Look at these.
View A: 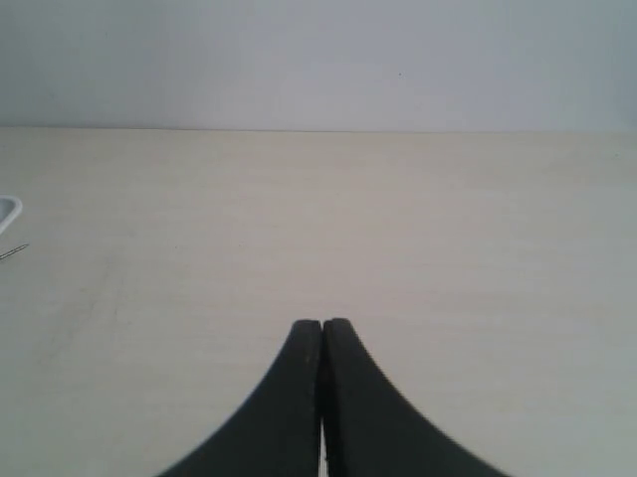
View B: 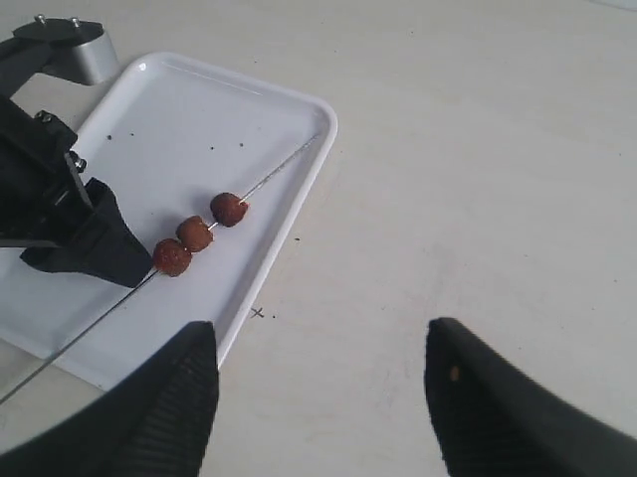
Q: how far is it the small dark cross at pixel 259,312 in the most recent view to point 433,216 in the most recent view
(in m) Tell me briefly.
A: I'd say 0.145m.
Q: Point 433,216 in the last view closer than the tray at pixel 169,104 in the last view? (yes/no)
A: yes
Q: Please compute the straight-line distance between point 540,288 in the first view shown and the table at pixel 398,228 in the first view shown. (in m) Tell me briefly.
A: Roughly 0.137m.
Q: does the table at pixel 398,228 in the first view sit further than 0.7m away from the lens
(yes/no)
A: no
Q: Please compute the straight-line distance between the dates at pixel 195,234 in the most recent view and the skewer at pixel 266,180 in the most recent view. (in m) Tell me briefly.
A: ~0.074m
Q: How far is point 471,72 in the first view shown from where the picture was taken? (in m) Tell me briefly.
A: Its depth is about 0.623m.
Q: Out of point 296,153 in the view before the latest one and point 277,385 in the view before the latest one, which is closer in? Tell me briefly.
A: Point 277,385 in the view before the latest one is nearer.
